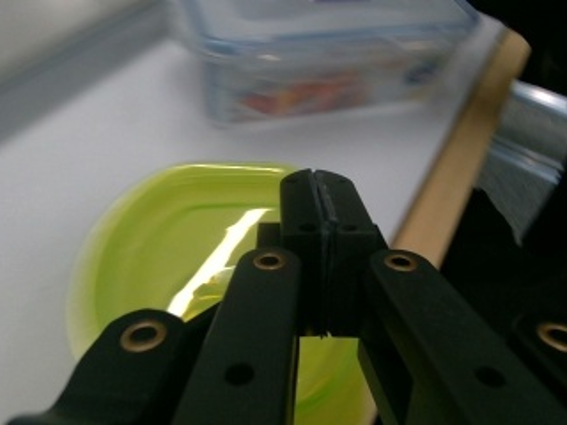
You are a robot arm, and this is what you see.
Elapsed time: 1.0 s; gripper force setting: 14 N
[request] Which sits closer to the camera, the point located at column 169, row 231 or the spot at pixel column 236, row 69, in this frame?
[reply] point located at column 169, row 231
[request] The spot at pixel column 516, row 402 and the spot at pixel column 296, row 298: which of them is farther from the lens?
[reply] spot at pixel column 296, row 298
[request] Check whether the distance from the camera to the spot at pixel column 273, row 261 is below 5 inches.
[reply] Yes
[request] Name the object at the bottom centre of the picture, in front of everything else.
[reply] A black robot gripper
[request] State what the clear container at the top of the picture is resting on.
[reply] A white tabletop
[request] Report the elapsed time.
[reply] 1.0 s
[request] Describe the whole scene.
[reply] A black gripper with closed jaws reaches over a shiny yellow-green dish on a white surface. Behind it is a clear plastic container with a blue-edged lid and a colourful label. A wooden edge runs along the right side of the surface, with dark and grey areas beyond it.
